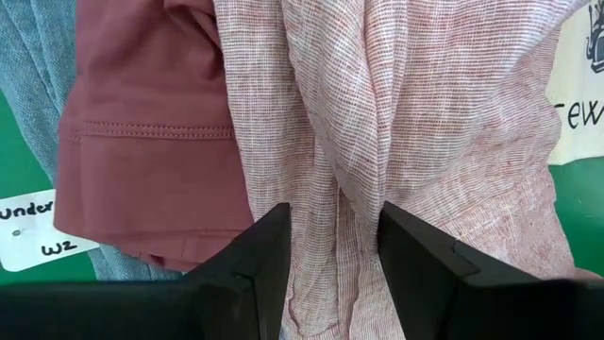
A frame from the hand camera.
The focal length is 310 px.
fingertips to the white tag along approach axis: 3.1cm
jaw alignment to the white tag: Left 14.2cm; down 2.1cm
